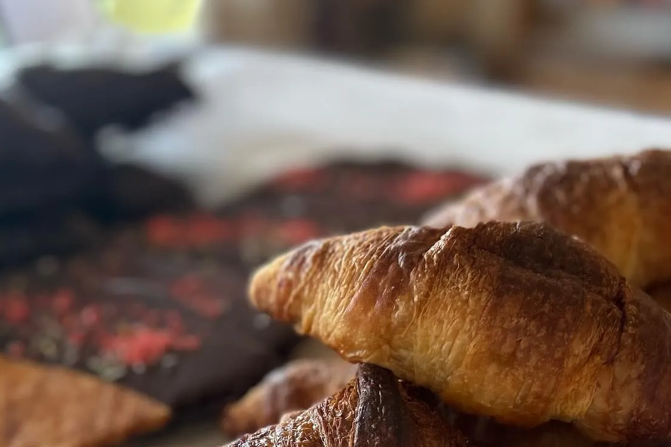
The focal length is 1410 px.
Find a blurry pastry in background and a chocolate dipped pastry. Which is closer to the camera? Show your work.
Blurry pastry in background: at (105, 92), depth ≈ 68.6 cm
Chocolate dipped pastry: at (122, 321), depth ≈ 56.9 cm
Compare the depths: 56.9 < 68.6
Answer: chocolate dipped pastry
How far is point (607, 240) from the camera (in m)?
0.453
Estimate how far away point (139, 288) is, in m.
0.592
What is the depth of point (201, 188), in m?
0.715
